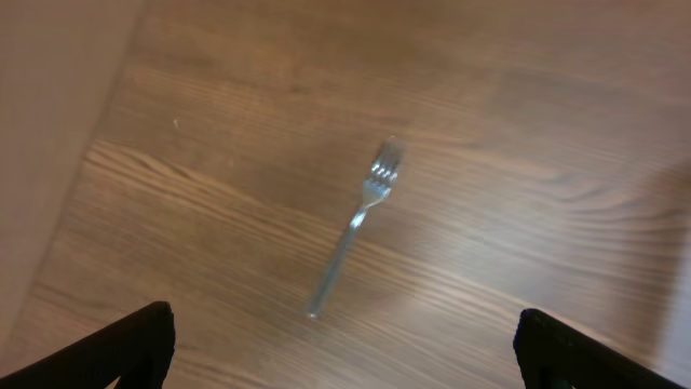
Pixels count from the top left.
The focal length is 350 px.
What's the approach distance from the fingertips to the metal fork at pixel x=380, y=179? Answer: Approximately 240mm
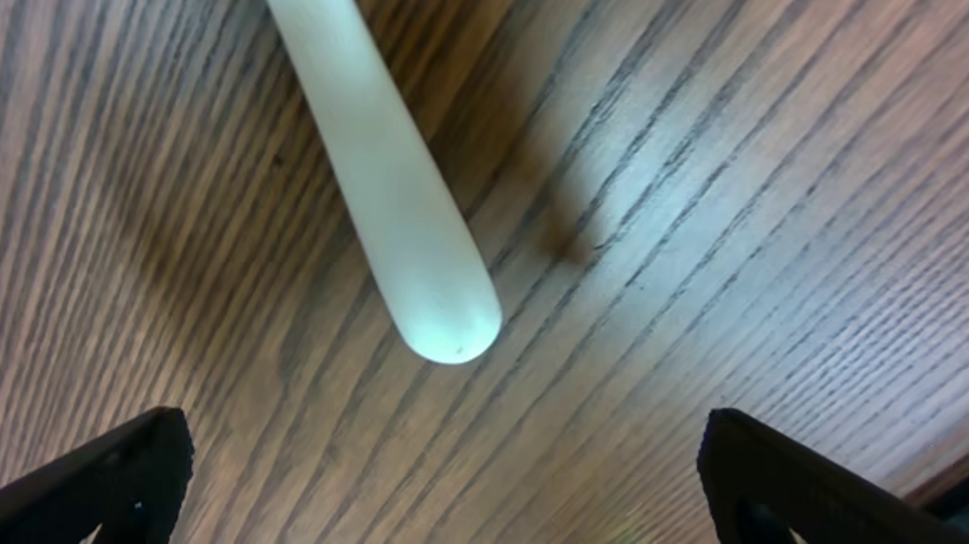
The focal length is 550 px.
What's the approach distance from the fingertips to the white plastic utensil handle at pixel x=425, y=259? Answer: Approximately 21mm
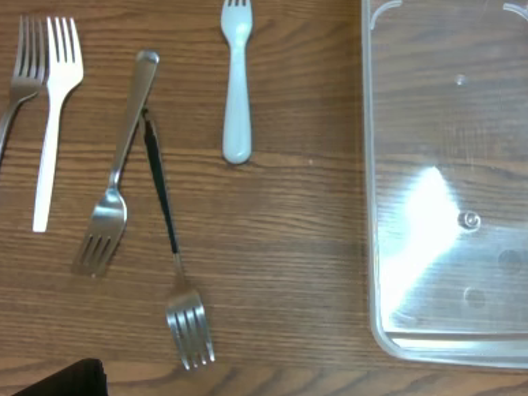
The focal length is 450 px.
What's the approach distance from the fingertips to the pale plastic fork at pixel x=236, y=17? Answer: Approximately 335mm
